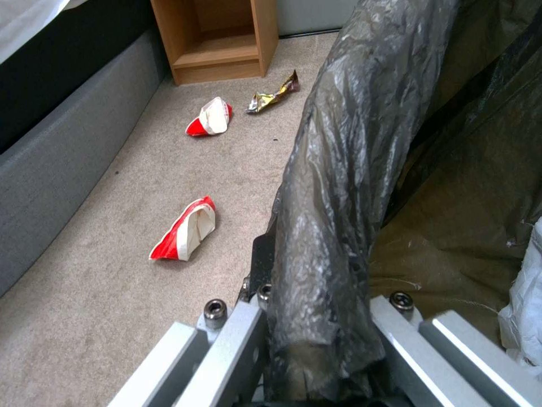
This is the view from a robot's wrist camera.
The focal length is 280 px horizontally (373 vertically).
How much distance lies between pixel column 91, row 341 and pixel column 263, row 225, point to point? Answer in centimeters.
They're about 35.6 centimeters apart.
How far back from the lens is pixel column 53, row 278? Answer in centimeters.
Roughly 57.5 centimeters from the viewpoint.
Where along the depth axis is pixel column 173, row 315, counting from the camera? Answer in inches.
It's about 19.8 inches away.
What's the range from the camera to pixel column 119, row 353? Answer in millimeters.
It's about 470 millimeters away.
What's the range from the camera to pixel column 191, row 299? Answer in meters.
Depth: 0.518 meters.
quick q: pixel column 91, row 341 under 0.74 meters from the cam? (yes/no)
Yes.
